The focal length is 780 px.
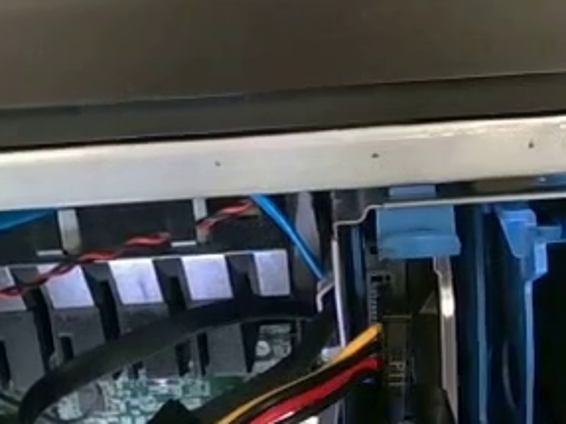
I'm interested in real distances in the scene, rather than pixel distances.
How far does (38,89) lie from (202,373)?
0.411 ft

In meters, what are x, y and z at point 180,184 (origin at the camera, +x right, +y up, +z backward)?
(-0.018, 0.005, -0.143)

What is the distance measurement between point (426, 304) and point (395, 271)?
1.1 cm

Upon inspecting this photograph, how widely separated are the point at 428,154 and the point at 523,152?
0.017 meters

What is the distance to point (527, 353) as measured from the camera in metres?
0.190

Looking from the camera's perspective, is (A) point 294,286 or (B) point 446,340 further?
(A) point 294,286

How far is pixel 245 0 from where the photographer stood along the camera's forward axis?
0.432 feet

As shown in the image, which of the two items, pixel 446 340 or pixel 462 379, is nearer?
pixel 446 340

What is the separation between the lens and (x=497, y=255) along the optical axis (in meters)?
0.197

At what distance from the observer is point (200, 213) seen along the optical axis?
0.695ft

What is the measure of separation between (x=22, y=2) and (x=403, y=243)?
8.3 cm

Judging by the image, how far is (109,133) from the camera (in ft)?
0.462

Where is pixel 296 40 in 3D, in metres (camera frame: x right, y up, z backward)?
(0.002, 0.029, -0.133)

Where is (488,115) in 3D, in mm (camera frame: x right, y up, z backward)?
(37, 17, -136)

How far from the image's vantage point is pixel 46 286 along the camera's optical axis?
0.762ft

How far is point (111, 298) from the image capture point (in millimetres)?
235

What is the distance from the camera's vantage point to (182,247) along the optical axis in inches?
8.59

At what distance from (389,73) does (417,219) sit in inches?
1.40

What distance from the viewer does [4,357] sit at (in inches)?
9.66
